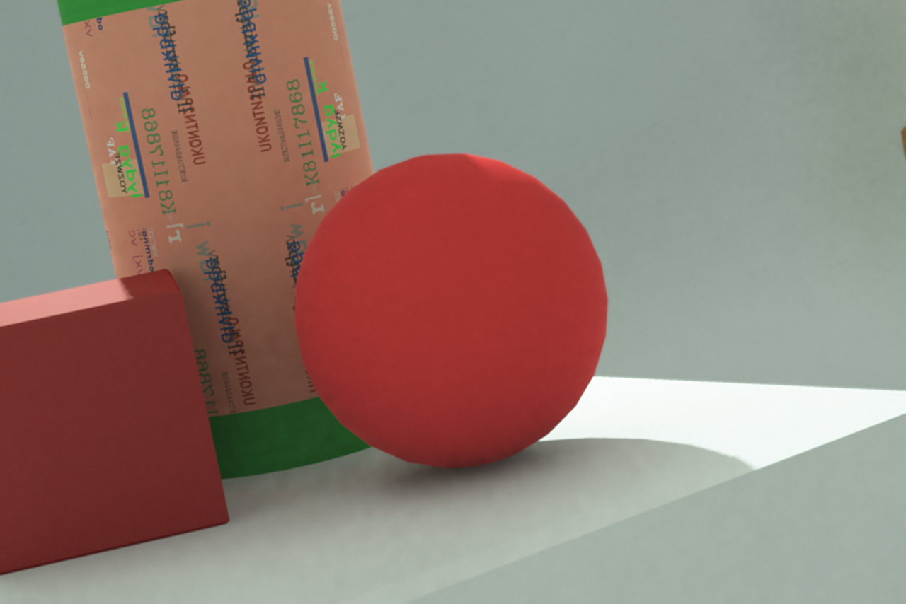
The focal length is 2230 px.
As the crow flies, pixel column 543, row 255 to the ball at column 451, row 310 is 2.3 centimeters.
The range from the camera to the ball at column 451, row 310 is 44.0 centimeters.
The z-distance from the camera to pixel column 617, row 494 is 42.5 centimeters.
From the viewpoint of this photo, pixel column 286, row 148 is 50.4 centimeters away.
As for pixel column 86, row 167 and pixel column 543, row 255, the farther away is pixel column 86, row 167.
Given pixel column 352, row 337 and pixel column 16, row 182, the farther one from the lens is pixel column 16, row 182.
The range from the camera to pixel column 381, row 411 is 45.2 centimeters.
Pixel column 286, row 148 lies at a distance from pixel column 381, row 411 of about 8.1 centimeters.
